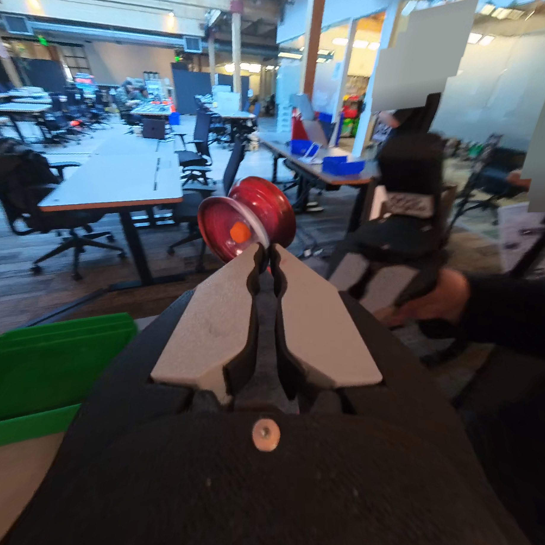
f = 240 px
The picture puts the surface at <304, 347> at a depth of 0.073 m.
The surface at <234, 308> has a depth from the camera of 0.087 m.
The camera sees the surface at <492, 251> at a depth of 2.661 m.
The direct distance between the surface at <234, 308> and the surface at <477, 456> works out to 0.554 m.
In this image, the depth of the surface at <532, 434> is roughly 0.321 m.
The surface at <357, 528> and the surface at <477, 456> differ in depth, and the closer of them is the surface at <357, 528>.
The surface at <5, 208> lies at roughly 1.541 m from the camera.
